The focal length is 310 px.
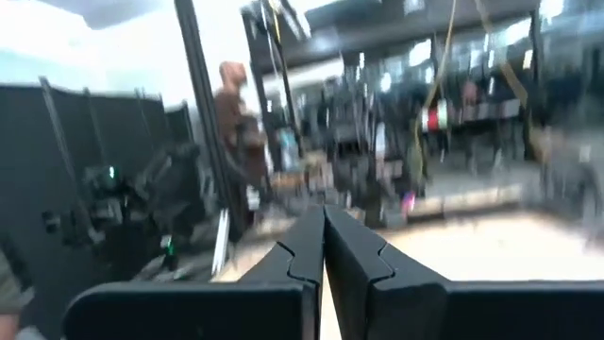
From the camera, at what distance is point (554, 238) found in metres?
0.559

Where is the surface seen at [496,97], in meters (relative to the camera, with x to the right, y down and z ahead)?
(2.416, -0.885, 3.730)

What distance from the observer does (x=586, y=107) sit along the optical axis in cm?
345.2

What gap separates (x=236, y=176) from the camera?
799 mm

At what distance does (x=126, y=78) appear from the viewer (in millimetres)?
3275

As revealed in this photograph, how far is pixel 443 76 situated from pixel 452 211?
11.925 feet

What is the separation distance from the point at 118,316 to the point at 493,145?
4473 millimetres

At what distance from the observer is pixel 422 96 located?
3.891m

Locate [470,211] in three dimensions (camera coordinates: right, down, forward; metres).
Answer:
(0.415, 0.100, 0.742)

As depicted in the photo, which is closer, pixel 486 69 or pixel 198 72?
pixel 198 72

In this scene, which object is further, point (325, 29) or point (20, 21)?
point (325, 29)

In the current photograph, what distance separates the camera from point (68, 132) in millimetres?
2314

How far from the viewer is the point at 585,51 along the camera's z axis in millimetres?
3415

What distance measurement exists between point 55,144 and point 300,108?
2.438 metres

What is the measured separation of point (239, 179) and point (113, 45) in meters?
3.312

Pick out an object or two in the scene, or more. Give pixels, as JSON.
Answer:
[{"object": "person", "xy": [231, 114]}]

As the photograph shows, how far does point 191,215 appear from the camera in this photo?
11.215ft

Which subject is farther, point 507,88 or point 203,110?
point 507,88
